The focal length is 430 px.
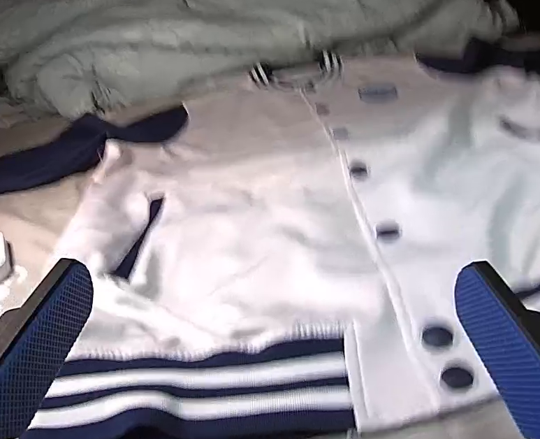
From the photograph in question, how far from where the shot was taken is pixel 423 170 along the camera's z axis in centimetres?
36.3

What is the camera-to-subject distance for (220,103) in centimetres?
72.7

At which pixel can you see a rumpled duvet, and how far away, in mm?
(245, 22), 779 mm

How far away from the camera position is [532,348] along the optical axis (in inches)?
2.86

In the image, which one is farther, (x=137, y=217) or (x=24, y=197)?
(x=24, y=197)

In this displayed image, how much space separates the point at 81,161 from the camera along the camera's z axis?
0.53m

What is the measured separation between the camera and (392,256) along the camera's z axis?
27.8 cm

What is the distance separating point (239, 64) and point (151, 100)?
18.7cm

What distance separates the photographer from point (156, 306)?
0.29 meters

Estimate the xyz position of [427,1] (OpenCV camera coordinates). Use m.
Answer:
(0.330, -0.436, 0.755)

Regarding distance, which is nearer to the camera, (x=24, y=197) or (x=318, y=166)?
(x=318, y=166)

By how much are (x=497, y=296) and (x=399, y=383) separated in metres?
0.13

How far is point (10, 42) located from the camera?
789mm

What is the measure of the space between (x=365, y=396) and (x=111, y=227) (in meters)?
0.28

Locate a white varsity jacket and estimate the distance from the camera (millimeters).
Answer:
(273, 217), 363 millimeters

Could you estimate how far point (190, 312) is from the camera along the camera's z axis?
0.28m

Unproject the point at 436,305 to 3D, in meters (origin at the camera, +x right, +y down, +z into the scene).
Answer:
(0.094, 0.052, 0.232)

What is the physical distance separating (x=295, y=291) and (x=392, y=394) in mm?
98

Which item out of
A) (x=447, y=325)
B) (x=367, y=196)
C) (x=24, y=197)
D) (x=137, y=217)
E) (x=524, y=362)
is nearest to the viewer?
(x=524, y=362)
